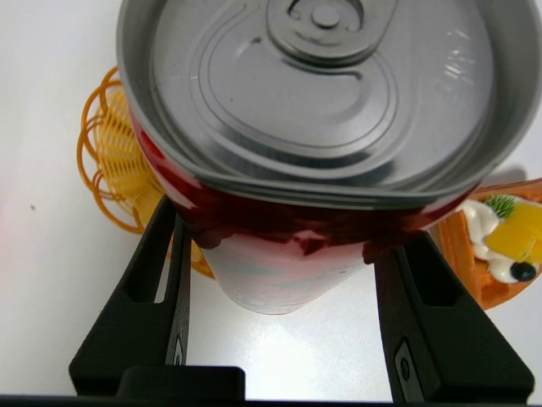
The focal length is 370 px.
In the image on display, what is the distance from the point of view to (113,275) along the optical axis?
26.1 centimetres

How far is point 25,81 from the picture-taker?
0.869 ft

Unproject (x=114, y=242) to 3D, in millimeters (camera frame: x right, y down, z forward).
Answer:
(-116, 29, 263)

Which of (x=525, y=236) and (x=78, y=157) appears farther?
(x=78, y=157)

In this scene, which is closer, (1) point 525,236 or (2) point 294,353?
(1) point 525,236

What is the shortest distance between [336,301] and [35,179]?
243 mm

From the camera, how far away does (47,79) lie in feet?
0.876

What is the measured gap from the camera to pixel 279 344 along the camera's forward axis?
0.271 meters

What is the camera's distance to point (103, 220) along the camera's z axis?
26.3 cm

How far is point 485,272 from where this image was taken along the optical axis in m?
0.251

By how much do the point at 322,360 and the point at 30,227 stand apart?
23.8cm

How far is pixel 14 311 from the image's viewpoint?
252 mm

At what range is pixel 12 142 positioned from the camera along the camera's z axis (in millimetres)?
260

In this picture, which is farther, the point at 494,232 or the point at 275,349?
the point at 275,349

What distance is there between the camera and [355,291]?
0.280 metres

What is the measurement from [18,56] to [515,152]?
39.5 cm

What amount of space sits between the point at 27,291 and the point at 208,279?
0.132m

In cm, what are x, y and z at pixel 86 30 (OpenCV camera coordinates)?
(-14.3, -13.4, 27.3)

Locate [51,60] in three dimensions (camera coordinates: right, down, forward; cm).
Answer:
(-16.9, -11.0, 26.8)

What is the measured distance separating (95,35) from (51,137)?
86mm

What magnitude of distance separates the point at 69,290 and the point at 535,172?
1.212 ft
